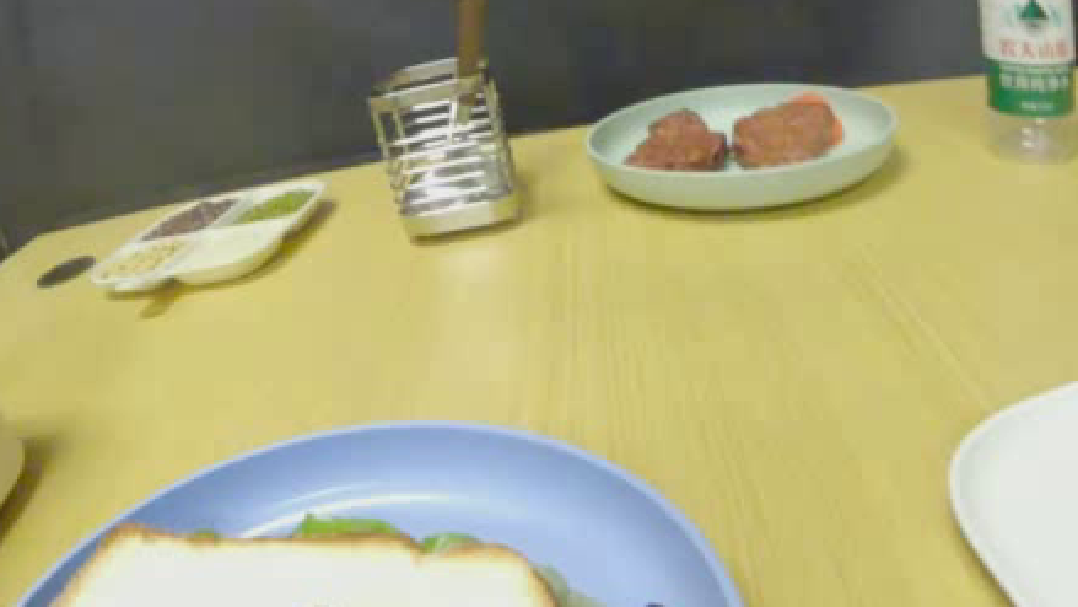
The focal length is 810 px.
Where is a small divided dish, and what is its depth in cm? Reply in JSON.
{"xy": [212, 242], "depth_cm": 57.0}
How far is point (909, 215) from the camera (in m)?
0.417
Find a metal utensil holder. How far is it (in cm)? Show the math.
Location: (443, 143)
Opposite edges: (383, 163), (504, 133)
Apparent size = sqrt((504 - 383)^2 + (163 - 133)^2) = 125 px
Actual size: about 8.3 cm
Depth = focal length * actual size / apparent size = 810 * 8.3 / 125 = 53.8 cm
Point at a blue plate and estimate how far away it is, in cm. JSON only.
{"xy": [489, 490], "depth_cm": 25.3}
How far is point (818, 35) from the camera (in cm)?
73.2
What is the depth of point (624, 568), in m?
0.216
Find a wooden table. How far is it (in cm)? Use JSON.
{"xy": [784, 335], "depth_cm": 33.6}
